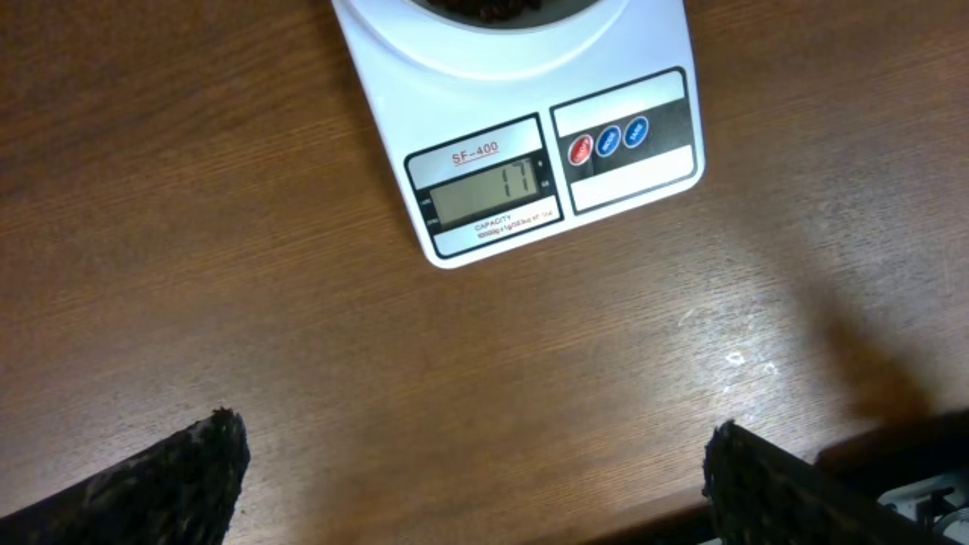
Operator: Checking alignment with the blue MODE button at pixel column 638, row 129: does the arm go left or right?
Robot: Right
Operator: What do the fingertips have to move, sideways, up/down and forward/back, to reach the scale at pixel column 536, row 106? Round it.
Robot: Right by 2 cm, up by 4 cm, forward by 17 cm
Operator: Along the tool's pointing axis, how far past the tip is the blue MODE button at pixel column 638, row 129? Round it.
Robot: 18 cm
